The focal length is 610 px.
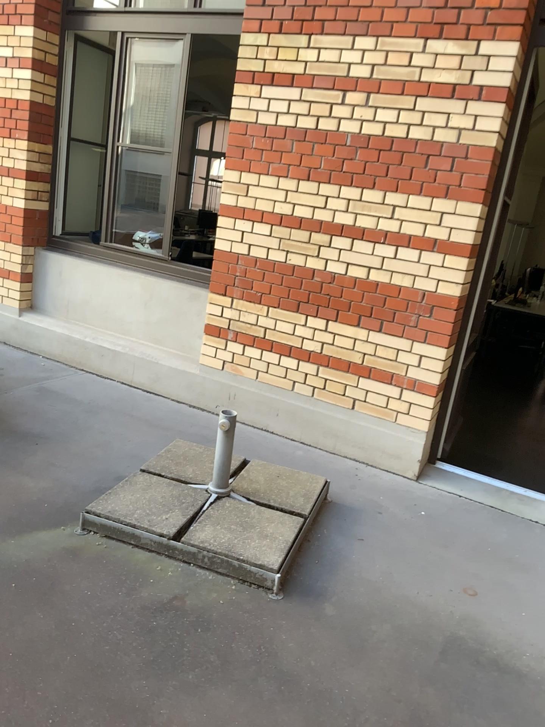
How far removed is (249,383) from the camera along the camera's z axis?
388cm

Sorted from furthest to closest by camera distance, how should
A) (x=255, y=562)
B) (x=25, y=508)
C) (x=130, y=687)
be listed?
(x=25, y=508) → (x=255, y=562) → (x=130, y=687)

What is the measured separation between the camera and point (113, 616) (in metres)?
2.04

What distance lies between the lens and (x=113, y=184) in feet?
14.9

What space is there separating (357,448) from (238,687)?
1.93m

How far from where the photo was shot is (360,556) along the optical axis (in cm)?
261

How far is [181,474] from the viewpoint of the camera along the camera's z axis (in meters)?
2.84

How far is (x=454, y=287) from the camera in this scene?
3.23m

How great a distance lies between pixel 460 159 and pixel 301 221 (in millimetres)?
941

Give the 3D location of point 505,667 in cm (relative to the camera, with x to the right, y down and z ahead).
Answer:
(80, 105, 209)

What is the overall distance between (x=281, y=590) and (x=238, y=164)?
251cm

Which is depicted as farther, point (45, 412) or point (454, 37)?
point (45, 412)

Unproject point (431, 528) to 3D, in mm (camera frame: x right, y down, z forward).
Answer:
(769, 813, 2953)

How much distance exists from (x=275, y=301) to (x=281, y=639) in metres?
2.12

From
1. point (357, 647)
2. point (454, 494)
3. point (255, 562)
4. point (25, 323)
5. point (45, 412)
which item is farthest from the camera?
point (25, 323)

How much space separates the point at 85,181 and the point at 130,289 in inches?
44.2

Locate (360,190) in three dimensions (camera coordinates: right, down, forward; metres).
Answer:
(0.48, -0.95, 3.36)

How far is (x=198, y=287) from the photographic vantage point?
4090mm

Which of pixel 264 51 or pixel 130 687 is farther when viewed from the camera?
pixel 264 51

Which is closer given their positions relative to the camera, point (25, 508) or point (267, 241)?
point (25, 508)

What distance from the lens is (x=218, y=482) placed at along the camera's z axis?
2775 mm

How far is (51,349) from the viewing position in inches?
179

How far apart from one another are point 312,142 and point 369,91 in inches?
16.0
